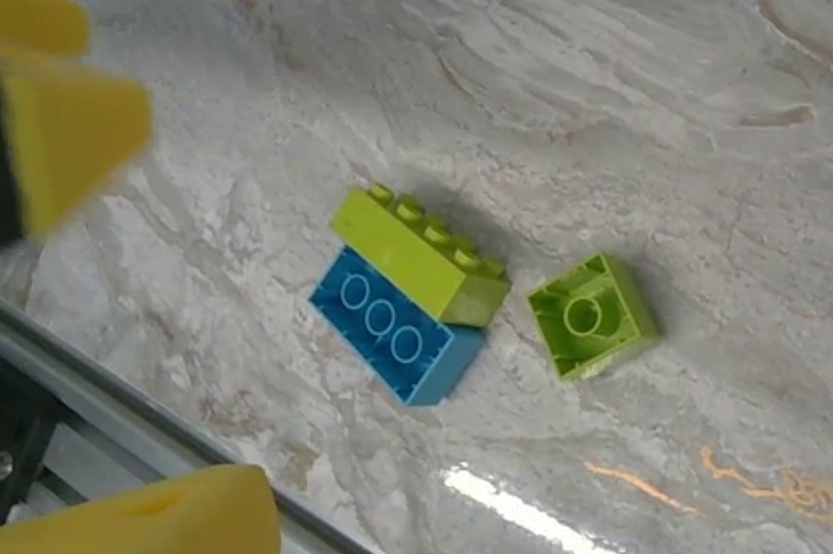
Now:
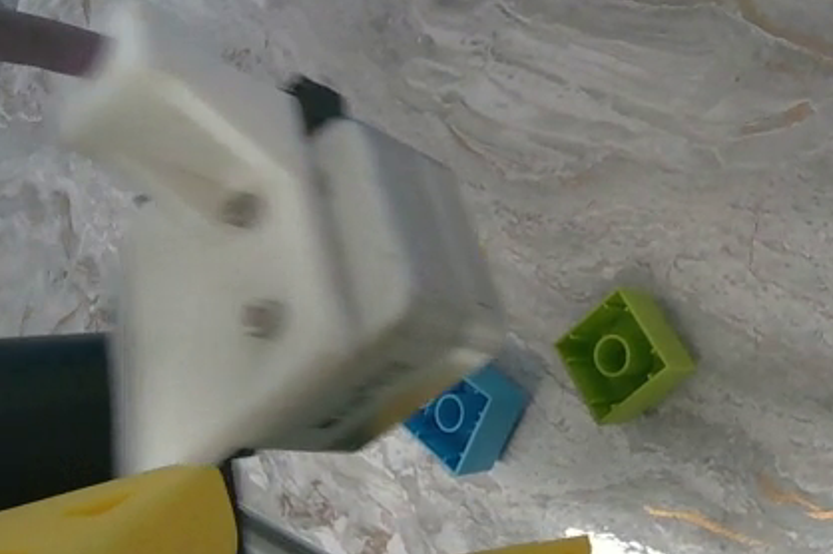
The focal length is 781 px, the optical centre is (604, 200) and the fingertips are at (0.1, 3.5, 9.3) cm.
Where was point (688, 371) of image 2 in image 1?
[652, 342]
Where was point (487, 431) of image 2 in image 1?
[443, 367]
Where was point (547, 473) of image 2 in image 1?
[492, 417]
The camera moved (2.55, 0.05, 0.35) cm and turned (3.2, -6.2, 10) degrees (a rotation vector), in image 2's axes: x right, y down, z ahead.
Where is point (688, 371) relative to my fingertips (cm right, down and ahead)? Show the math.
In image 1: (652, 342)
Lens distortion: small
Without the rotation = (652, 342) rotated by (-3.2, 6.2, -10) degrees = (767, 371)
Parallax in x = 767 − 688 = 79 px
Pixels from centre = 767 − 604 = 163 px
Depth = (focal length × move right − pixels from centre × move ahead) ÷ parallax = (781 × 2.55 − 163 × 0.35) ÷ 79 = (1991.55 − 57.05) ÷ 79 = 1934.5 ÷ 79 = 24.5 cm
Right of the camera = (x − centre x) × depth ÷ focal length = (688 − 604) × 24.5 ÷ 781 = 2.6 cm
Down from the camera = (y − centre y) × depth ÷ focal length = (371 − 200) × 24.5 ÷ 781 = 5.4 cm
From the fingertips = (right, down, depth) − fingertips = (2.6, 5.4, 24.5) − (0.1, 3.5, 9.3) = (2.5, 1.9, 15.2) cm
Between the fingers? no
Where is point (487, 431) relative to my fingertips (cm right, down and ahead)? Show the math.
In image 1: (443, 367)
Lens distortion: small
Without the rotation = (443, 367) rotated by (-3.2, 6.2, -10) degrees = (562, 429)
Parallax in x = 562 − 487 = 75 px
Pixels from centre = 562 − 604 = -42 px
Depth = (focal length × move right − pixels from centre × move ahead) ÷ parallax = (781 × 2.55 − (-42) × 0.35) ÷ 75 = (1991.55 − (-14.7)) ÷ 75 = 2006.25 ÷ 75 = 26.8 cm
Right of the camera = (x − centre x) × depth ÷ focal length = (487 − 604) × 26.8 ÷ 781 = -4.0 cm
Down from the camera = (y − centre y) × depth ÷ focal length = (431 − 200) × 26.8 ÷ 781 = 7.9 cm
From the fingertips = (right, down, depth) − fingertips = (-4.0, 7.9, 26.8) − (0.1, 3.5, 9.3) = (-4.1, 4.4, 17.5) cm
Between the fingers? no
